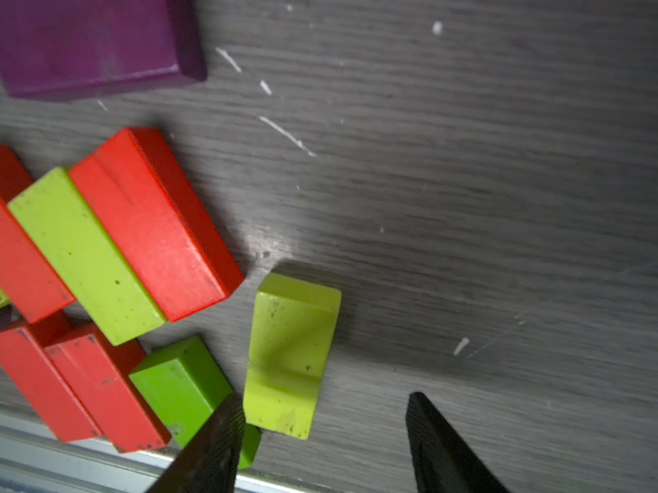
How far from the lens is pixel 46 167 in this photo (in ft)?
0.344

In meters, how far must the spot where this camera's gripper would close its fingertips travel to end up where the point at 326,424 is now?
0.040

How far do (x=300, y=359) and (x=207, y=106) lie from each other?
3.32 inches

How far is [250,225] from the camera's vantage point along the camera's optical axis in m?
0.100

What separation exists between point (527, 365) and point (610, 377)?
0.093ft

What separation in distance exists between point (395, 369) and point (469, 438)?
0.046 meters

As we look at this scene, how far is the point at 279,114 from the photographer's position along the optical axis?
8.6 centimetres

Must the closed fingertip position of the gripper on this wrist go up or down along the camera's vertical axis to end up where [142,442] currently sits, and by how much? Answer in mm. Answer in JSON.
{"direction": "down", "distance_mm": 35}

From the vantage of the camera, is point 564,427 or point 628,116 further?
point 564,427

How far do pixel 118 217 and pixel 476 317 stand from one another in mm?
127

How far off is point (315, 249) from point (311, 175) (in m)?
0.024

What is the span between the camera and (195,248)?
0.093m

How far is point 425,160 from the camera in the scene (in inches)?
3.31

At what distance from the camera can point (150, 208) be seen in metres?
0.090

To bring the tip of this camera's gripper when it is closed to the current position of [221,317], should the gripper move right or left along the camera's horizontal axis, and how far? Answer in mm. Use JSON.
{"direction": "left", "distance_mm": 47}

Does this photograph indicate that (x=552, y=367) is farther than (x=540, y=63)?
Yes

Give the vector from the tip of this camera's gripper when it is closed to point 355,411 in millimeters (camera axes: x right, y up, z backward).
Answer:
(10, -17, -27)

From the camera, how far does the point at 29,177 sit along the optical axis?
10.7 centimetres

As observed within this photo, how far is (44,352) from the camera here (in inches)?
4.70

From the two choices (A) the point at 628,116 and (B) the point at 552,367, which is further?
(B) the point at 552,367

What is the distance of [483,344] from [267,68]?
0.113m

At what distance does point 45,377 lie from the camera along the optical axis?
0.407ft

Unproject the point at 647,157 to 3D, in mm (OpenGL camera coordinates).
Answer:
(88, 23, -75)

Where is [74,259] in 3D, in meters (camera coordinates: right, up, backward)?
(-0.091, -0.004, -0.099)

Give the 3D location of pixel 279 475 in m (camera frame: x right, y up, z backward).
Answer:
(-0.026, -0.112, -0.144)
